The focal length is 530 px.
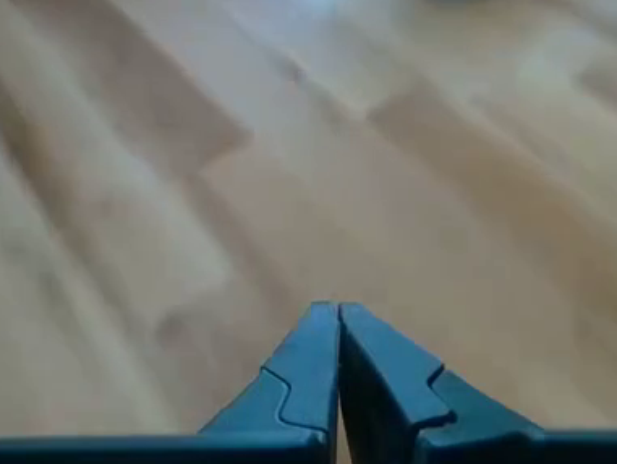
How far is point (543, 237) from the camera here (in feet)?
0.663

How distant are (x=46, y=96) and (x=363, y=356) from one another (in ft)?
0.733

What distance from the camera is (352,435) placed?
8.9 cm

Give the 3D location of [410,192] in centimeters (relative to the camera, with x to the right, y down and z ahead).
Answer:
(4.1, -1.6, 21.4)

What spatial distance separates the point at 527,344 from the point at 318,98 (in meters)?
0.138

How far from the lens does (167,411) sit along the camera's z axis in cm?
16.2

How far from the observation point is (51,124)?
232 millimetres

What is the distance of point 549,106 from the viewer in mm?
243

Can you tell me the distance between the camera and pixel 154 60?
10.12 inches

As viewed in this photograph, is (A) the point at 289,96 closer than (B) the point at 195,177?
No

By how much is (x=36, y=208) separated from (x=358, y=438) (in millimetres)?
172

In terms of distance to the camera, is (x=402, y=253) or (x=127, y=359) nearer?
(x=127, y=359)

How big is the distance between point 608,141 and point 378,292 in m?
0.129

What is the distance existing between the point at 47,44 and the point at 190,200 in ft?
0.429

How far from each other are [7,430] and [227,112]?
0.150 m

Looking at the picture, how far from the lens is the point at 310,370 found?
0.240 ft

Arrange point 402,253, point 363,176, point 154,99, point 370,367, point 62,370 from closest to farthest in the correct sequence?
1. point 370,367
2. point 62,370
3. point 402,253
4. point 363,176
5. point 154,99

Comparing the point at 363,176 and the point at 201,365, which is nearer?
the point at 201,365

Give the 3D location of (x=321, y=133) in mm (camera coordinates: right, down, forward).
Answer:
(5, -43, 231)

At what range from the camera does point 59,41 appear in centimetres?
26.6

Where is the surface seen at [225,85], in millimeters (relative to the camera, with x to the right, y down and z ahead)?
(-39, -69, 248)

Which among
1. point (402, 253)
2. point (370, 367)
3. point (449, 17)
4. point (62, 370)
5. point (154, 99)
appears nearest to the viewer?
point (370, 367)

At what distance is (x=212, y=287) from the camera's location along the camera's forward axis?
0.615 feet
